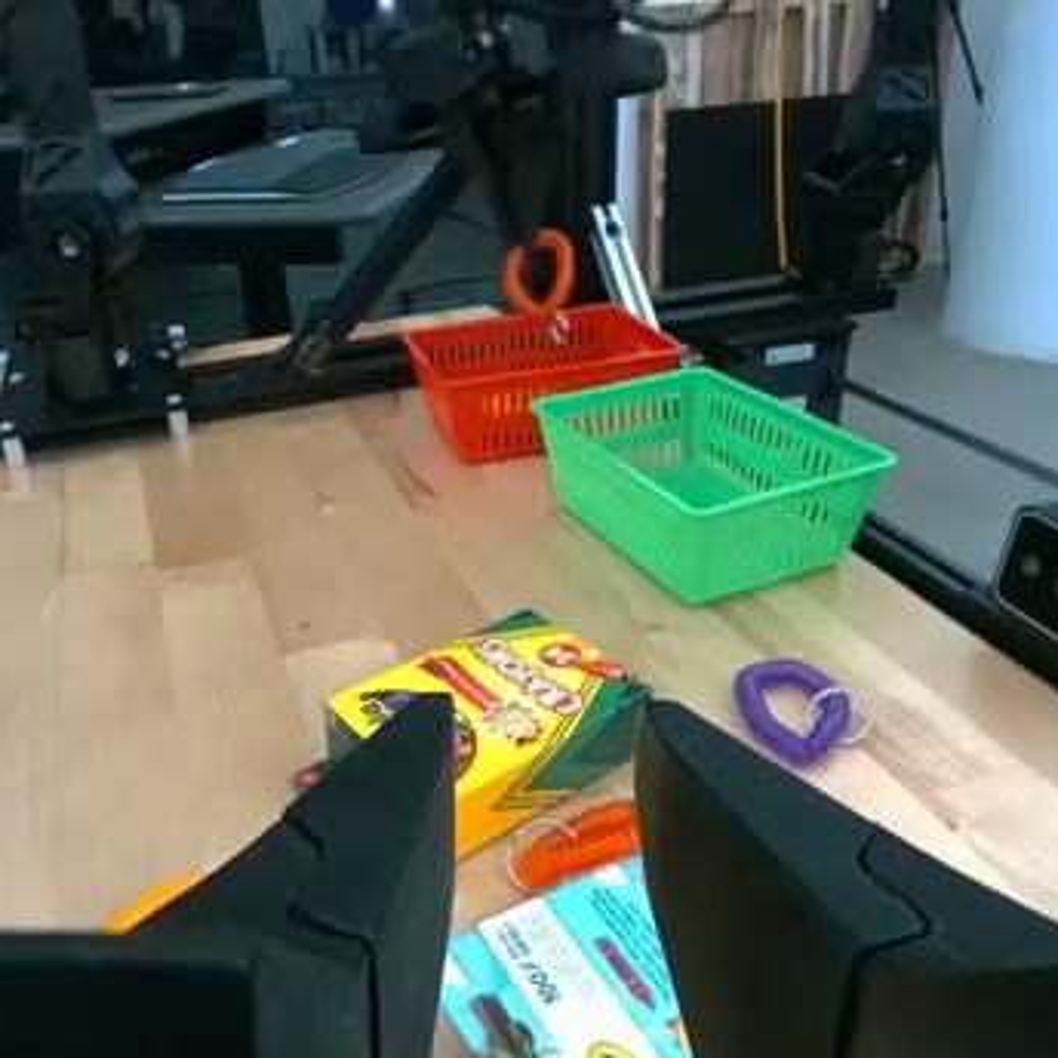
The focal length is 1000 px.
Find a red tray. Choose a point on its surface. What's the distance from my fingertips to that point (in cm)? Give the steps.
Where the fingertips would meet: pixel (535, 738), depth ≈ 11.0 cm
Red tray: pixel (512, 379), depth ≈ 59.9 cm
Forward = object depth − fingertip depth = 59.9 − 11.0 = 48.9 cm
Right of the fingertips ≈ 3.1 cm
Down from the fingertips ≈ -13.0 cm
Distance = √(forward² + right² + down²) = √(48.9² + 3.1² + (-13.0)²) = 50.7 cm
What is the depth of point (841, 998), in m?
0.06
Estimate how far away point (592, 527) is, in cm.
53.0
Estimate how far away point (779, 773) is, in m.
0.09
